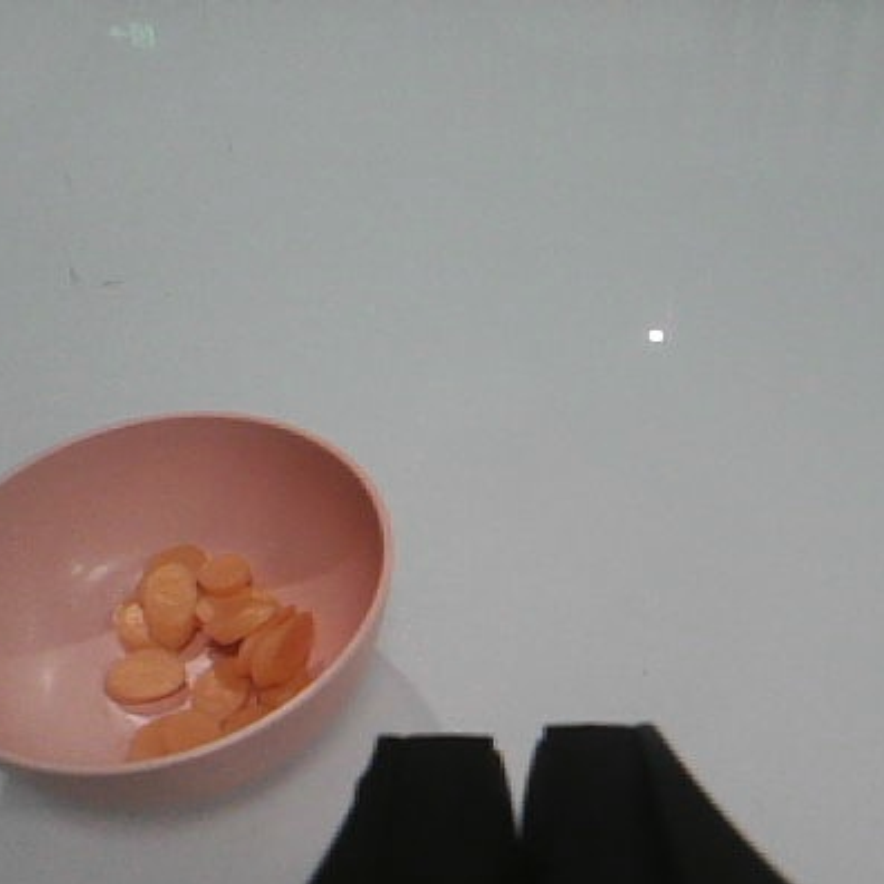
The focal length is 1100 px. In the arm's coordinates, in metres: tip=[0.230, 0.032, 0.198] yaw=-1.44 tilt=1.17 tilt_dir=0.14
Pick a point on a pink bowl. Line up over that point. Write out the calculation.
Pink bowl: pixel (12, 646)
Spot straight below the gripper: (522, 811)
Gap right in the image ≈ -0.156 m
Gap up in the image ≈ 0.151 m
Image right, in the arm's axes = (cos(yaw), sin(yaw)) = (cos(-1.44), sin(-1.44)) = (0.130, -0.991)
Image up, in the arm's axes = (-sin(yaw), cos(yaw)) = (0.991, 0.130)
Move = gap right · image right + gap up · image up = -0.156 · (0.130, -0.991) + 0.151 · (0.991, 0.130) = (0.129, 0.174) m
Target = tip + move = (0.230, 0.032) + (0.129, 0.174) = (0.359, 0.206) m
Distance to move = √(0.129² + 0.174²) = 0.217 m
Lined up already (within 0.02 m)? 0.217 ≥ 0.02, so no
